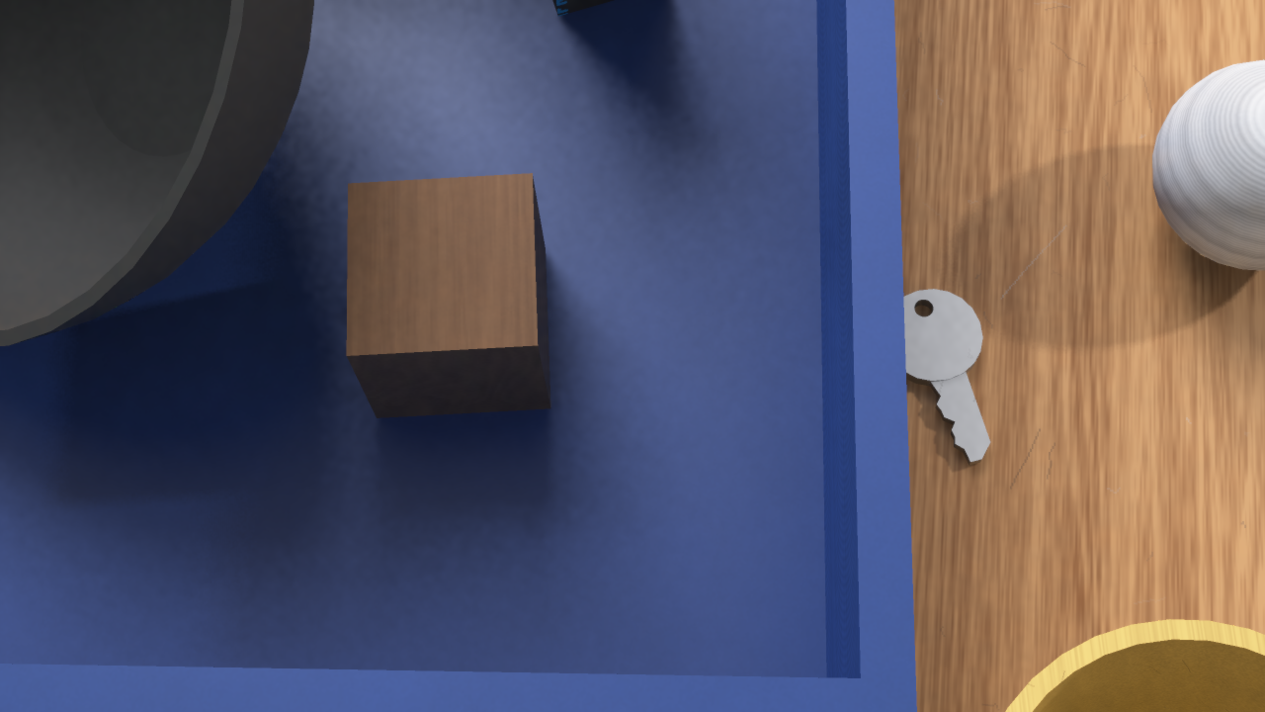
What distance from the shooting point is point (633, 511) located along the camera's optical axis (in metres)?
0.38

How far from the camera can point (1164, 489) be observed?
377mm

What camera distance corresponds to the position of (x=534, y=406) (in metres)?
0.38

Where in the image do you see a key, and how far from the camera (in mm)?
[947, 363], 384 mm

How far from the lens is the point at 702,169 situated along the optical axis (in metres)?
0.40

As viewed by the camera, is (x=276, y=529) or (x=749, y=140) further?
(x=749, y=140)

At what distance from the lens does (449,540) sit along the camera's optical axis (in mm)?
374

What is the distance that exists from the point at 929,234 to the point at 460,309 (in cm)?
10.9

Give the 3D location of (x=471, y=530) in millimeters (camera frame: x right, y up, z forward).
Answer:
(-33, -35, 374)

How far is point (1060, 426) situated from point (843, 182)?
0.273 feet

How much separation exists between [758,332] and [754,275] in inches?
0.52

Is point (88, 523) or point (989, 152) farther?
point (989, 152)

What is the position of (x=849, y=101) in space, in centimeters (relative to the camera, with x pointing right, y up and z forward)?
(3.8, 4.5, 32.6)

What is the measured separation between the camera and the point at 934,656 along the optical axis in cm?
36.6

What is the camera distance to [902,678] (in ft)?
0.95

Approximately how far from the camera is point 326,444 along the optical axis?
0.38m

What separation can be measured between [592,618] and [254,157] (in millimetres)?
112
